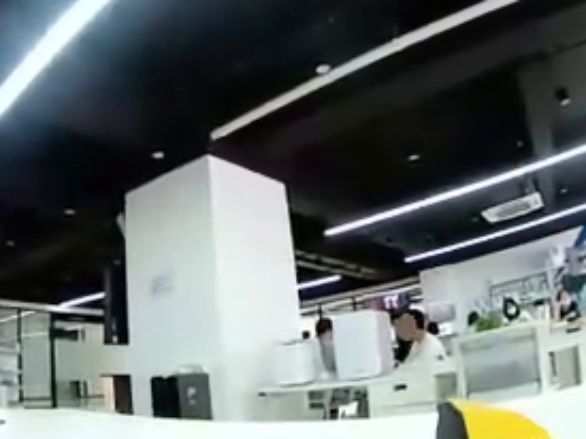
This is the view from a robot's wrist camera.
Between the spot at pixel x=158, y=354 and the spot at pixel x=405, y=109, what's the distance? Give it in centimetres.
About 273.7 cm.
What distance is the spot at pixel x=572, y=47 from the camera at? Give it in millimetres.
About 2858 mm.
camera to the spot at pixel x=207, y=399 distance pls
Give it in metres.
About 2.807 m.
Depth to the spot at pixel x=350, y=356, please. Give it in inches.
About 98.4 in.
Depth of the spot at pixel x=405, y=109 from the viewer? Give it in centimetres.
About 350.9 cm.
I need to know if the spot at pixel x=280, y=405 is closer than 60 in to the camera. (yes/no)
No.
